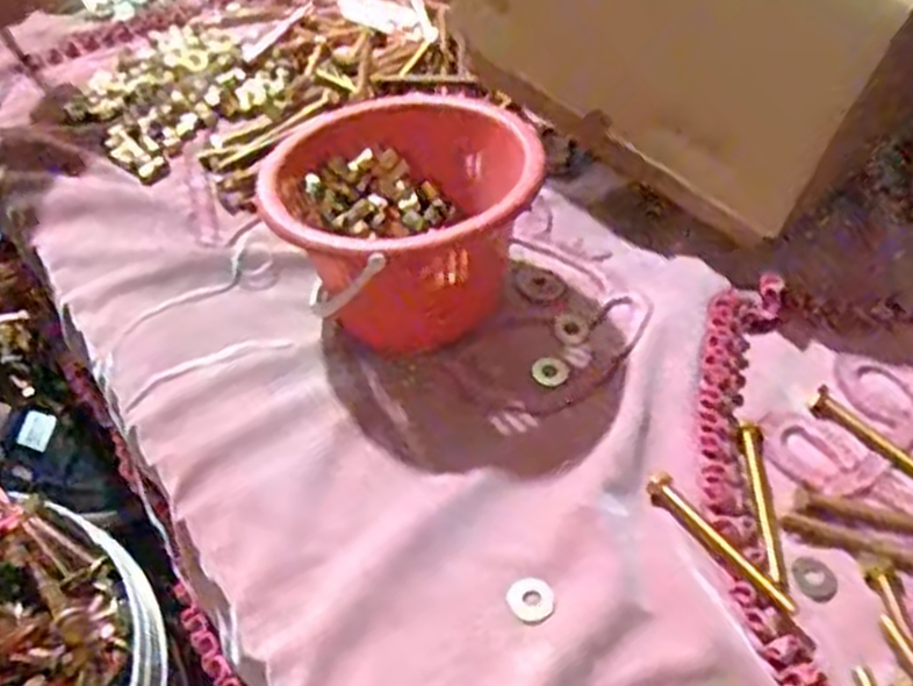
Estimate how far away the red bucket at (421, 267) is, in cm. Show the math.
Edges: (255, 181), (544, 179)
Physical size ≈ 18.9 cm
Size in the image = √((544 - 255)² + (181 - 179)²) = 289 px
Focal length ≈ 920 px
Depth = focal length × physical size / size in the image = 920 × 18.9 / 289 = 60.2 cm
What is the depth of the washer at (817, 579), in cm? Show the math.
Edges: (795, 559), (833, 597)
Physical size ≈ 2.9 cm
Size in the image = √((833 - 795)² + (597 - 559)²) = 54 px
Depth = focal length × physical size / size in the image = 920 × 2.9 / 54 = 49.4 cm
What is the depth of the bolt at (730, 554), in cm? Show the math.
Edges: (650, 477), (789, 615)
Physical size ≈ 10.9 cm
Size in the image = √((789 - 650)² + (615 - 477)²) = 196 px
Depth = focal length × physical size / size in the image = 920 × 10.9 / 196 = 51.2 cm
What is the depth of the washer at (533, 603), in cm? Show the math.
Edges: (505, 600), (555, 600)
Physical size ≈ 2.6 cm
Size in the image = 555 - 505 = 50 px
Depth = focal length × physical size / size in the image = 920 × 2.6 / 50 = 47.8 cm
